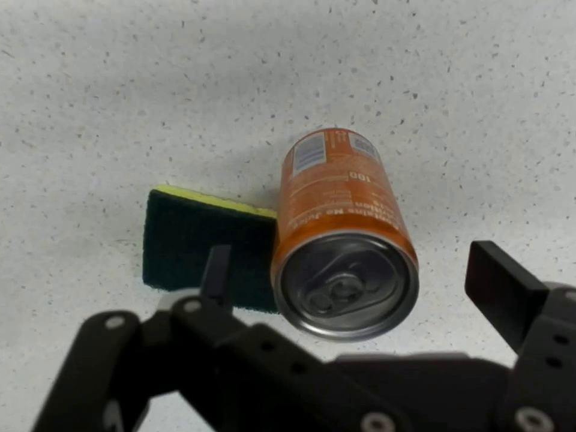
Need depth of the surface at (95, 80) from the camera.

9.1 inches.

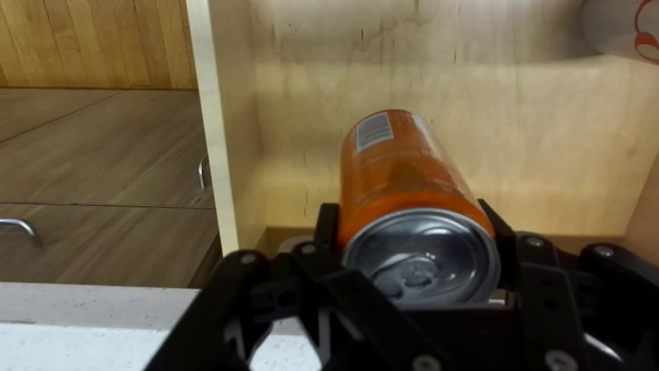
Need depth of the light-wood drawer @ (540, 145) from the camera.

12.5 inches.

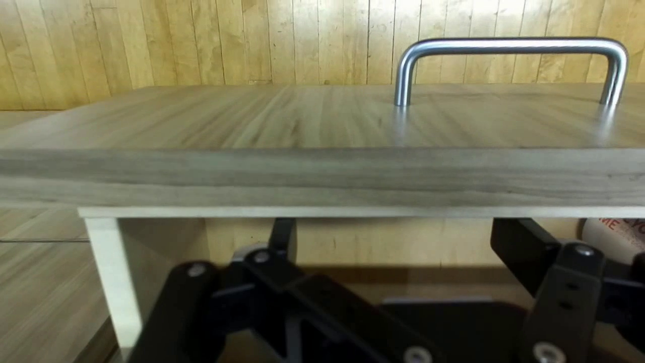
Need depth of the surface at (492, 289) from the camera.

10.0 inches.

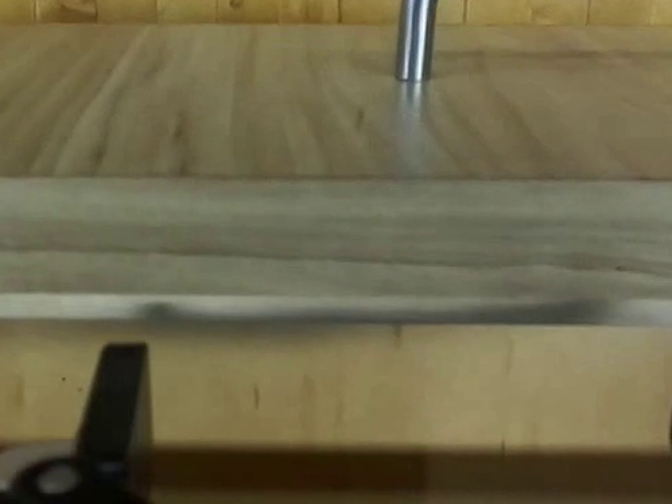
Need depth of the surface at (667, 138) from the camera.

7.0 inches.

